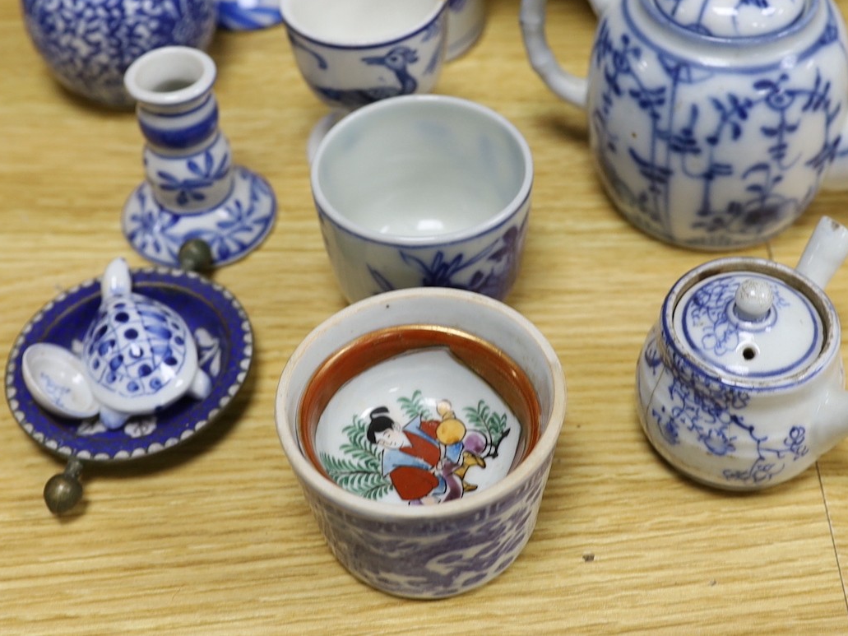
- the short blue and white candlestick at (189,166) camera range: 628 millimetres
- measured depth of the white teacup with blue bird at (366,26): 685 millimetres
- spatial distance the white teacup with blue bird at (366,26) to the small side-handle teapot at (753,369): 236 millimetres
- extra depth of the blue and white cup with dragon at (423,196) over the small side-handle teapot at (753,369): 110 millimetres
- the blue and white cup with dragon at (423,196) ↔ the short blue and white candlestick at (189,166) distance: 86 millimetres
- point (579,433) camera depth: 581 millimetres
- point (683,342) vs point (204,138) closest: Point (683,342)
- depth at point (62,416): 575 millimetres
